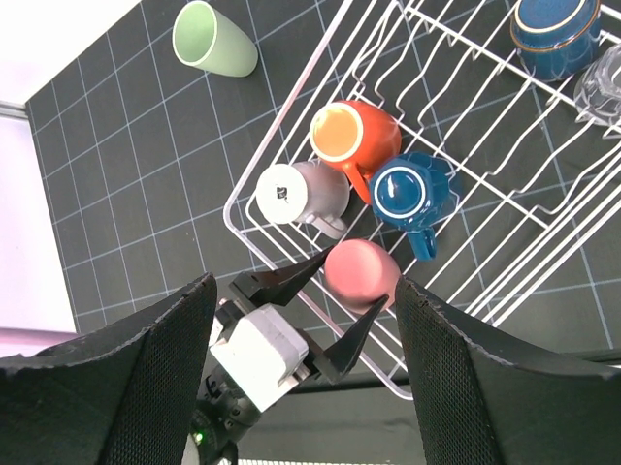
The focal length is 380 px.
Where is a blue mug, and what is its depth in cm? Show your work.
Position in the image: (555, 33)
Opposite edges: (513, 40), (598, 40)
Size in the image = 598 - 513 = 85 px
True size: about 7.0 cm
Distance = focal length * true size / size in the image = 380 * 7.0 / 85 = 31.3 cm
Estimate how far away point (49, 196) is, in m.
0.865
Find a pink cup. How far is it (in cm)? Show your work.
Position in the image: (363, 273)
Opposite edges: (338, 300), (386, 252)
Size in the image = sqrt((386 - 338)^2 + (300 - 252)^2) = 68 px
True size: about 6.3 cm
Distance = focal length * true size / size in the image = 380 * 6.3 / 68 = 35.2 cm
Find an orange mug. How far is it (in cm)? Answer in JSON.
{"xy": [354, 135], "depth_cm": 36.9}
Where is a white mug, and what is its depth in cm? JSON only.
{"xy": [303, 191], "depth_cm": 41.0}
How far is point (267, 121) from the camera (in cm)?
56.8
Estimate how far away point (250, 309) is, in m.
0.288
